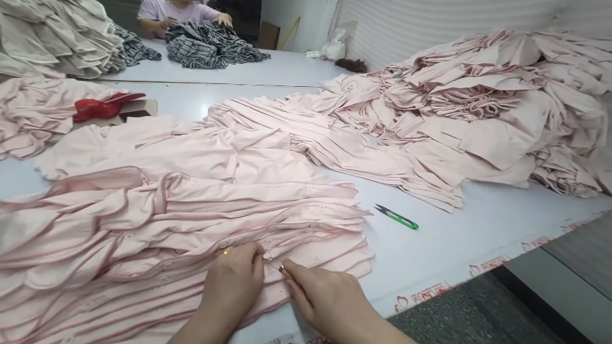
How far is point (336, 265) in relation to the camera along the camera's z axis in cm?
41.7

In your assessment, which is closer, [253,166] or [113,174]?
[113,174]

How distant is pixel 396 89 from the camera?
33.23 inches

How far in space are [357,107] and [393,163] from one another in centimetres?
41.6

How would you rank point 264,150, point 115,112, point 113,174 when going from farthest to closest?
point 115,112
point 264,150
point 113,174

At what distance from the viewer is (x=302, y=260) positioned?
1.339 ft

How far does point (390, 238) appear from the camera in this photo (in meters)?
0.498

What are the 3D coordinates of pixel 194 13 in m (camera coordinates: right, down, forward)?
(-0.879, -1.648, 1.453)

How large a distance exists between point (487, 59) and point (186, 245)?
100.4 cm

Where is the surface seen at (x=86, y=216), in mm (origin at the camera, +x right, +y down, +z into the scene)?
(-297, 79, 295)

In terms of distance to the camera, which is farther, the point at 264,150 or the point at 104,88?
the point at 104,88

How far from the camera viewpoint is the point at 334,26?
6.181 feet

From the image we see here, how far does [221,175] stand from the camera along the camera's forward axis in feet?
1.541

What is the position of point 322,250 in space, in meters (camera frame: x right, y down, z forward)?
(0.030, 0.188, 0.431)

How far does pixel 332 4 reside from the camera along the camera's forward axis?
1.860 meters

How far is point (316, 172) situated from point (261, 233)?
0.262m

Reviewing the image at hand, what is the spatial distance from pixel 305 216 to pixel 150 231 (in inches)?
10.24

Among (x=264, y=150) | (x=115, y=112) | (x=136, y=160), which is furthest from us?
(x=115, y=112)

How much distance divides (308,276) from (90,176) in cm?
39.3

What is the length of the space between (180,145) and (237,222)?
263mm

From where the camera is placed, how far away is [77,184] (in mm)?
349

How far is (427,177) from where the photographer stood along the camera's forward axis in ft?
2.153

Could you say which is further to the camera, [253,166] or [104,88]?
[104,88]
